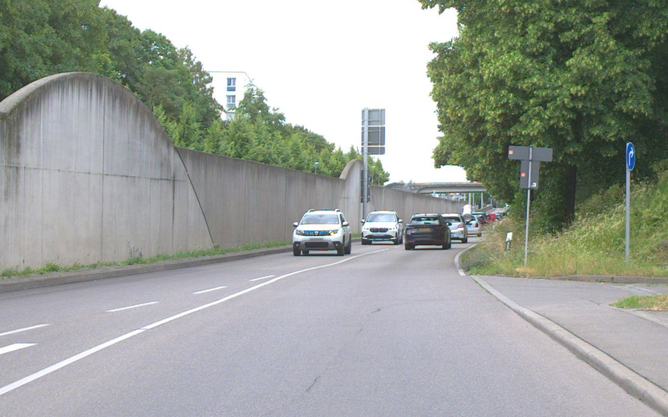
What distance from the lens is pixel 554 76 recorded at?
4169 cm

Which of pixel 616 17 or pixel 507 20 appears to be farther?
pixel 507 20

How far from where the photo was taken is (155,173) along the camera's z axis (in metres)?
44.5

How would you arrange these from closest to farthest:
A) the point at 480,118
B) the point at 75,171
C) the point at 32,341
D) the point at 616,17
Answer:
1. the point at 32,341
2. the point at 75,171
3. the point at 616,17
4. the point at 480,118

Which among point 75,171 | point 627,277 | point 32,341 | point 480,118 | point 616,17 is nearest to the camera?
point 32,341

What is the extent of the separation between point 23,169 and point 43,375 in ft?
62.4

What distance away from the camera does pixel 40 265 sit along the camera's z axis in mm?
34264

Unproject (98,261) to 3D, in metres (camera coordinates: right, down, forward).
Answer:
(-5.59, 1.24, 38.77)

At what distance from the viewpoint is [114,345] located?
17576 millimetres

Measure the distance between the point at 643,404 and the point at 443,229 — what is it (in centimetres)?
5335

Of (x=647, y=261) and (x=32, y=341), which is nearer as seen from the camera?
(x=32, y=341)

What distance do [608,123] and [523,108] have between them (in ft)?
7.17

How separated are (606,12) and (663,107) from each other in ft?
9.95

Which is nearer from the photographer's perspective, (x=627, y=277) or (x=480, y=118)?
(x=627, y=277)

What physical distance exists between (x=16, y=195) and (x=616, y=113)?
16.3m

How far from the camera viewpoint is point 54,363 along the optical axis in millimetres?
15622

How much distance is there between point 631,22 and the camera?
141 ft

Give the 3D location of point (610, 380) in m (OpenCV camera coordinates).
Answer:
(2.37, 1.47, 14.04)

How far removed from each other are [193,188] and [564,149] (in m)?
15.2

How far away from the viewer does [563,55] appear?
42.3 m

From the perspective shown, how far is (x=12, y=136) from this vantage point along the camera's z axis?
32.4 meters

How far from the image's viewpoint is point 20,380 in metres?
14.2

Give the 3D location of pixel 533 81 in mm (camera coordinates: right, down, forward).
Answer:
(5068, -3213, 41605)
